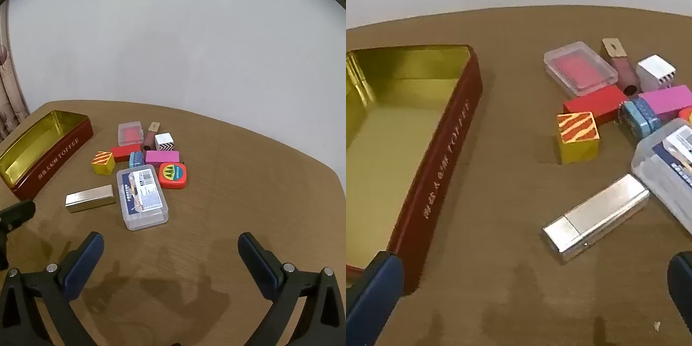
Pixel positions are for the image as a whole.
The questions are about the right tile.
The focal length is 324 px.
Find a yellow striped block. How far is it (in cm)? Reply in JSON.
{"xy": [578, 136], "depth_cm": 26.7}
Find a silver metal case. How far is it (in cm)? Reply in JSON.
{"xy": [595, 217], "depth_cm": 23.1}
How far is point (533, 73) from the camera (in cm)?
35.7
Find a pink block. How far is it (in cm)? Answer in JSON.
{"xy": [669, 101], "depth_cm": 29.1}
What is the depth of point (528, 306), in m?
0.207
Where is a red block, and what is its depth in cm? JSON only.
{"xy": [595, 104], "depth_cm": 30.2}
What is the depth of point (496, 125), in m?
0.315
